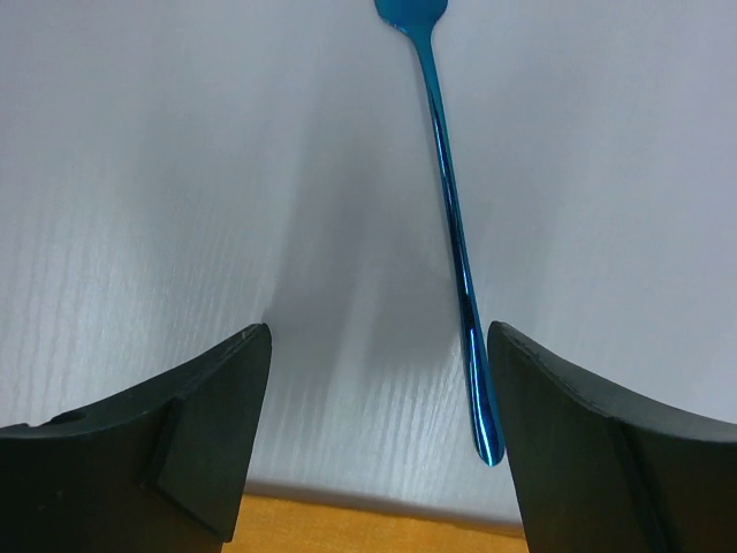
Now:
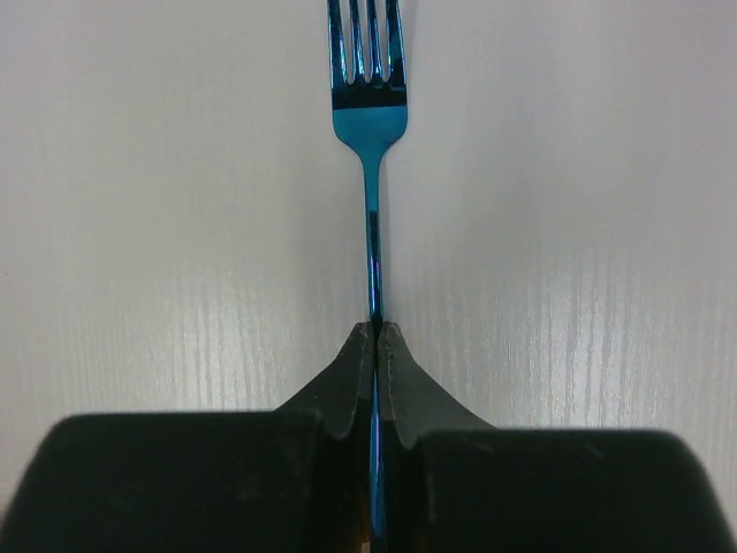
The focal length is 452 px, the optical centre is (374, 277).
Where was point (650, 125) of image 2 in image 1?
[701, 204]
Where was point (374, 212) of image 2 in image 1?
moved
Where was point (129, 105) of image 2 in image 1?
[292, 36]
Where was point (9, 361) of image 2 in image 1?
[57, 269]
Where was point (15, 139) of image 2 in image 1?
[143, 23]
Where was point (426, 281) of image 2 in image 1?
[517, 283]
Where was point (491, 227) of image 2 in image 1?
[577, 251]
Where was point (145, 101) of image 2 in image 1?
[311, 39]
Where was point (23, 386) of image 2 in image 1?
[67, 301]
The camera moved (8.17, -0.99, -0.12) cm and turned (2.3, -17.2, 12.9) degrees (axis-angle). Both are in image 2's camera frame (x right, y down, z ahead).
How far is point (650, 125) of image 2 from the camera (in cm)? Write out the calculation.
Match in image 1: (701, 204)
Lens distortion: small
Corrected for the turn = (701, 204) rotated by (-2.3, 17.2, -12.9) degrees = (933, 89)
Disparity in x = 933 - 650 = 283 px
Pixels from centre = 933 - 374 = 559 px
Depth = (focal length * move right - pixels from centre * move ahead) / disparity = (452 * 8.17 - 559 * (-0.12)) / 283 = (3692.84 - (-67.08)) / 283 = 3759.92 / 283 = 13.3 cm
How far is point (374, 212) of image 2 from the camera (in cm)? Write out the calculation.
Match in image 1: it moved, so can't triangulate
Depth by eye ~ 14.1 cm
